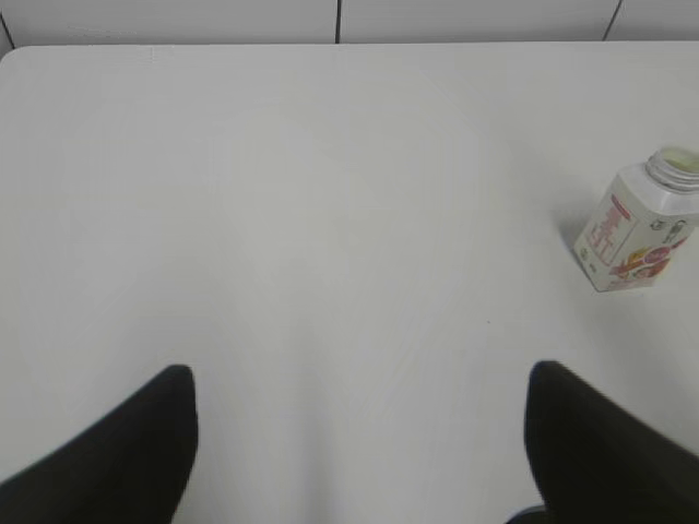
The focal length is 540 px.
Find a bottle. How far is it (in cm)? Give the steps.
Position in the image: (639, 226)
Endpoints: (607, 189), (679, 247)
Span in pixels = √((679 - 607)² + (247 - 189)²) = 92 px
Physical span ≈ 6.8 cm
Depth = focal length × physical span / span in pixels = 540 × 6.8 / 92 = 39.9 cm
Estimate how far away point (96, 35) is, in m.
0.674
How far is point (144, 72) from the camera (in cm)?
62.1
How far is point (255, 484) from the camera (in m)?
0.330
